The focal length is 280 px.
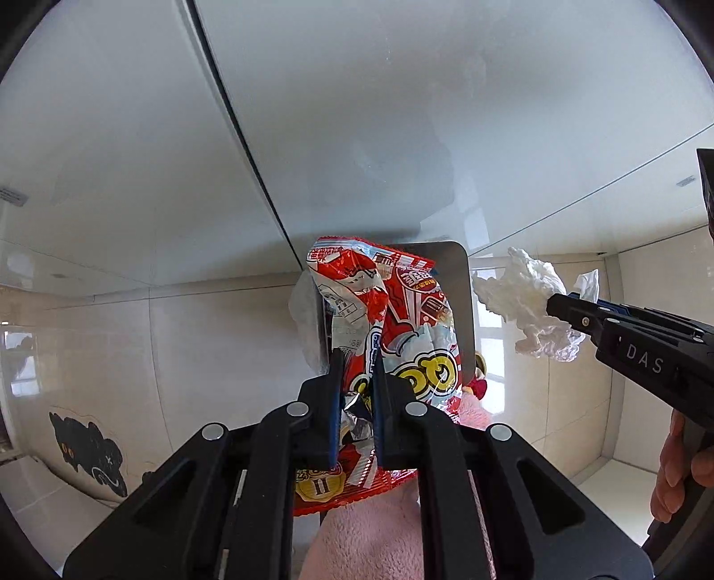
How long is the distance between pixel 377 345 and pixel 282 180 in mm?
160

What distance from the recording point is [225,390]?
59.4 centimetres

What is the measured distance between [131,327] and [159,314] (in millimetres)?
122

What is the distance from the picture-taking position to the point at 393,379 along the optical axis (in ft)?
0.31

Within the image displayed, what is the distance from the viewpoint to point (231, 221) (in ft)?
0.88

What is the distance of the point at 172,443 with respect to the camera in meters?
0.56

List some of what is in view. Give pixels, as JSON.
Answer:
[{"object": "black cat-shaped mat", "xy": [89, 451]}]

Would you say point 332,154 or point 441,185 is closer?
point 332,154

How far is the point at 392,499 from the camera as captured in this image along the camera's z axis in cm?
34.3

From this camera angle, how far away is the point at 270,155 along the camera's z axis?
165mm

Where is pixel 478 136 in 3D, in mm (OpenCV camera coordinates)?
(84, -105, 156)

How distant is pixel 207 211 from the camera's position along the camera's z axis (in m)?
0.23

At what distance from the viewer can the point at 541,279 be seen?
0.14 m

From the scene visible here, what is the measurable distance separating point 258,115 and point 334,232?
0.759 feet

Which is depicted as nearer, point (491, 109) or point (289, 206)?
point (491, 109)

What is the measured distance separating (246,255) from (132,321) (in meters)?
0.51

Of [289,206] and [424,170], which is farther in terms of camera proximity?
[289,206]

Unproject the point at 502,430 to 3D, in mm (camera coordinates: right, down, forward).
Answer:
(40, 40, 61)
